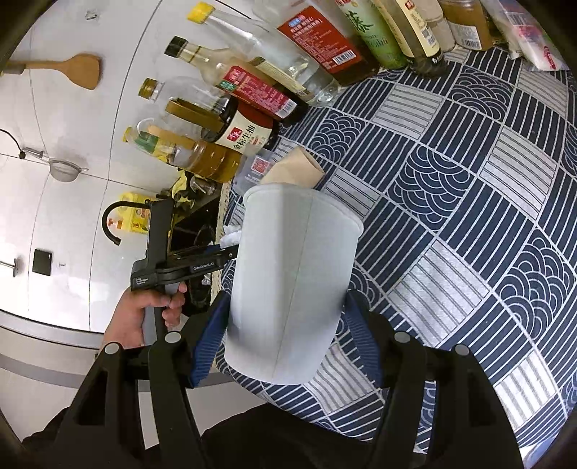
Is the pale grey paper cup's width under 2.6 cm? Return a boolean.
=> False
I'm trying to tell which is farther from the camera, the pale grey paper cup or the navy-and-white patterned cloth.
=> The navy-and-white patterned cloth
